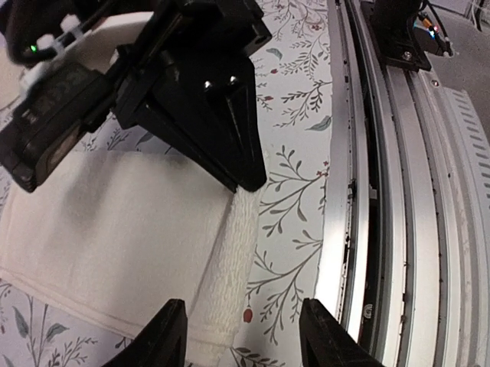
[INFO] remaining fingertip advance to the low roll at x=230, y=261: 2.1 inches
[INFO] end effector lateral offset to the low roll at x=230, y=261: left by 0.3 inches
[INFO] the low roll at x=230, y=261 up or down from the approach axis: down
